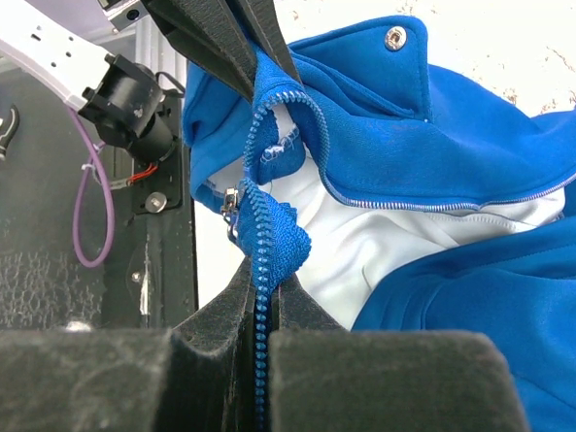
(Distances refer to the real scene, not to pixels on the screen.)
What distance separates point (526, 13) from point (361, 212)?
15.20 inches

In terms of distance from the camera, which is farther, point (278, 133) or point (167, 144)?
point (167, 144)

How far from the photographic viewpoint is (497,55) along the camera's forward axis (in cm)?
49.4

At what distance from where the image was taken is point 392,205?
0.739 feet

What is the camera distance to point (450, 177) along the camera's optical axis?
24.7cm

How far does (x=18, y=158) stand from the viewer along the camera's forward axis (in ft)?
1.969

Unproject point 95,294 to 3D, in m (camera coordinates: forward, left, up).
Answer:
(0.482, 0.246, -0.101)

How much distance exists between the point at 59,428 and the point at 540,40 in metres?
0.626

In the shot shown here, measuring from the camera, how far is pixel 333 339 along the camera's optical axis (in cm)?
3.3

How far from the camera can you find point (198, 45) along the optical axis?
0.565 ft

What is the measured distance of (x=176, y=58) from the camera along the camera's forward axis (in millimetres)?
612

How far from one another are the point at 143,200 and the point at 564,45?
0.585m

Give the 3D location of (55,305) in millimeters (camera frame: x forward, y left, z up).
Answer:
(488, 301, -116)

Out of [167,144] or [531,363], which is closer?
[531,363]

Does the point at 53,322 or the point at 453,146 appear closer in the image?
the point at 453,146

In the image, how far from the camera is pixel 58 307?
0.487 m

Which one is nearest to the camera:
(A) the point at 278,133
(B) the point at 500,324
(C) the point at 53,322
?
(A) the point at 278,133

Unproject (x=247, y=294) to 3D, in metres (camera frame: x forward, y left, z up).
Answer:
(0.102, 0.011, -0.021)

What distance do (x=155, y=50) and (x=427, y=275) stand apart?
21.73 inches

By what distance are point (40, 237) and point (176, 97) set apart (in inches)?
11.02

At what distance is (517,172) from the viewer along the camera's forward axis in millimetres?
294

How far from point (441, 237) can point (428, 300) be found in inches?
2.98

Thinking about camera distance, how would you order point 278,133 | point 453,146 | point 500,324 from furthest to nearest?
point 500,324 → point 453,146 → point 278,133
